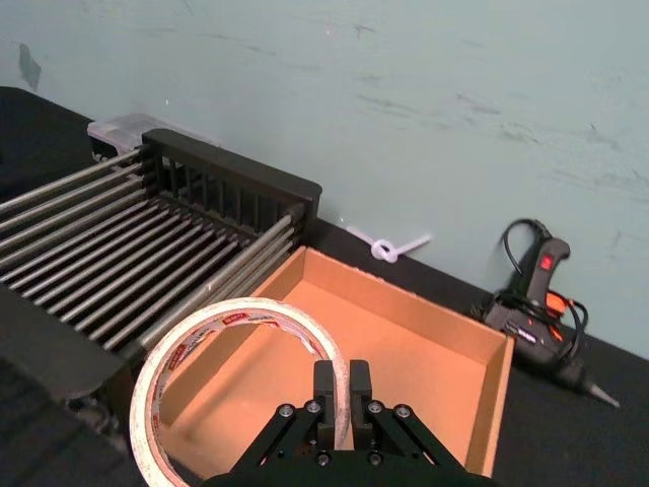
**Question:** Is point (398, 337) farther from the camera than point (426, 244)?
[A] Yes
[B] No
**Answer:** [B] No

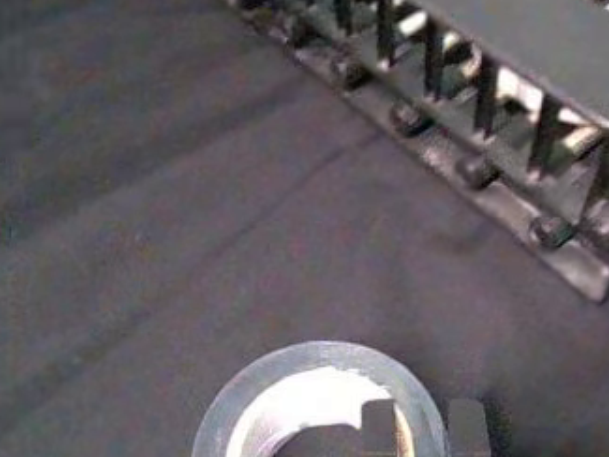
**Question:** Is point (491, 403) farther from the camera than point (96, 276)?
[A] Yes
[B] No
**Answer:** [B] No

